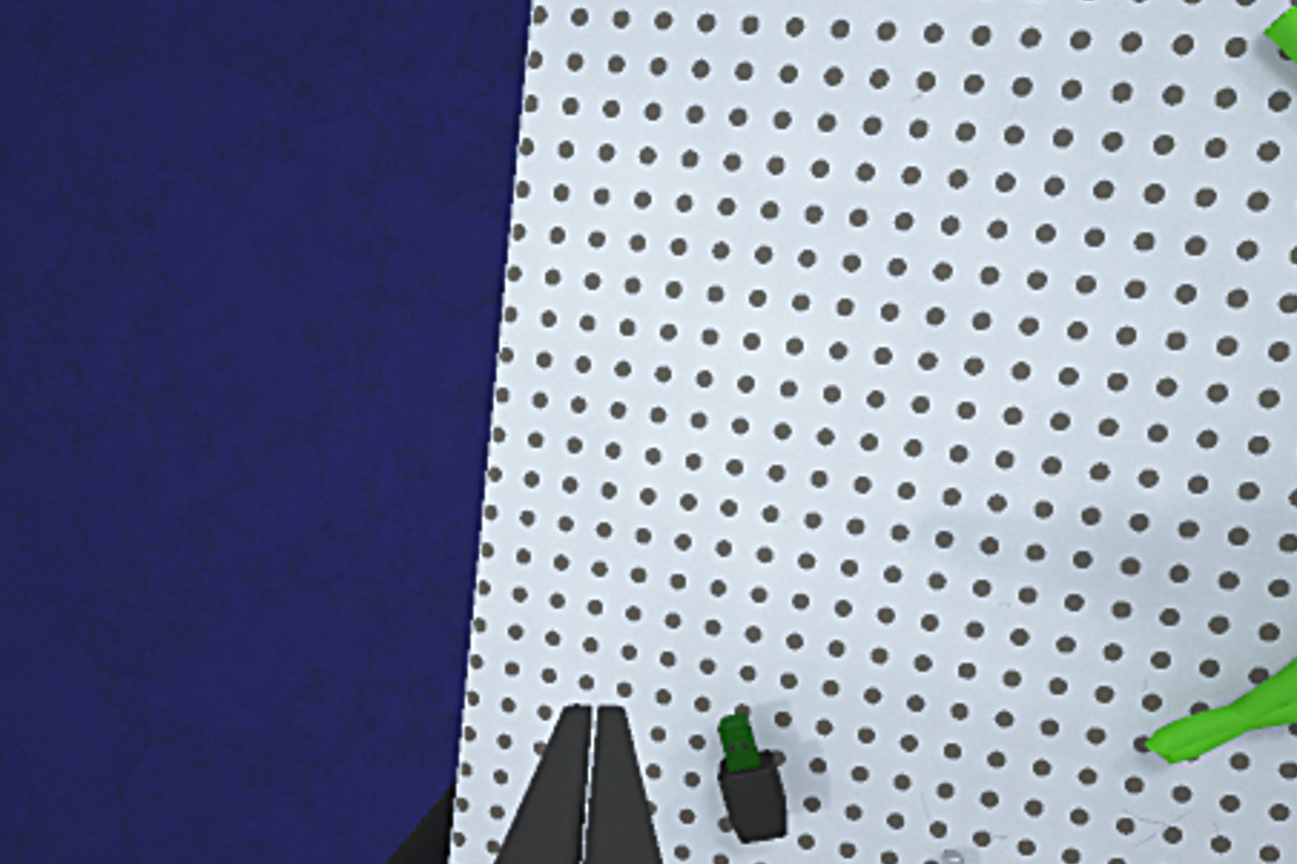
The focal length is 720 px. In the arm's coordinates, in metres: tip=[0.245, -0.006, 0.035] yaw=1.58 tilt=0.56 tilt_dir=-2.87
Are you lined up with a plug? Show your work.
Plug: pixel (750, 785)
Spot straight below the gripper: (648, 617)
Offset right in the image ≈ 0.029 m
Offset up in the image ≈ -0.037 m
Image right, in the arm's axes = (cos(yaw), sin(yaw)) = (cos(1.58), sin(1.58)) = (-0.009, 1.000)
Image up, in the arm's axes = (-sin(yaw), cos(yaw)) = (-1.000, -0.009)
Move = offset right · image right + offset up · image up = 0.029 · (-0.009, 1.000) + (-0.037) · (-1.000, -0.009) = (0.037, 0.029) m
Target = tip + move = (0.245, -0.006) + (0.037, 0.029) = (0.282, 0.023) m
Length of the move = √(0.037² + 0.029²) = 0.047 m
Lined up (within 0.02 m)? 0.047 ≥ 0.02, so no
